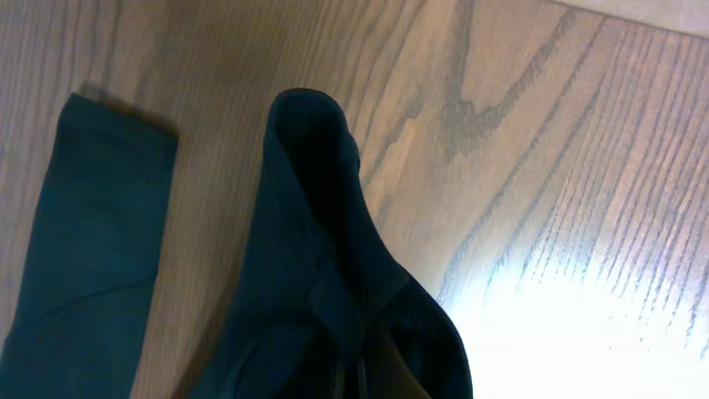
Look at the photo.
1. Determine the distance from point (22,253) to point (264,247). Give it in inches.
8.0 in
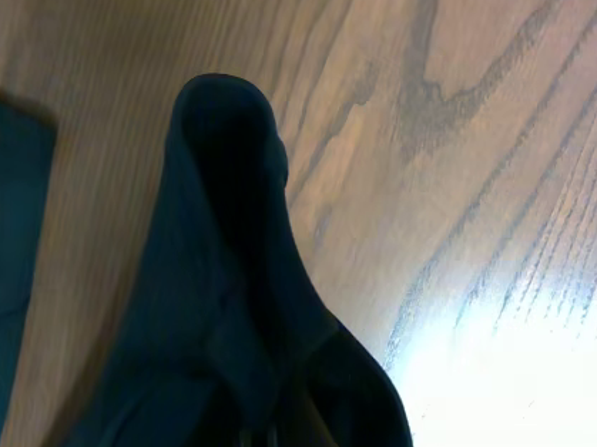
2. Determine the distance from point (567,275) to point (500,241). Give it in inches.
1.3 in
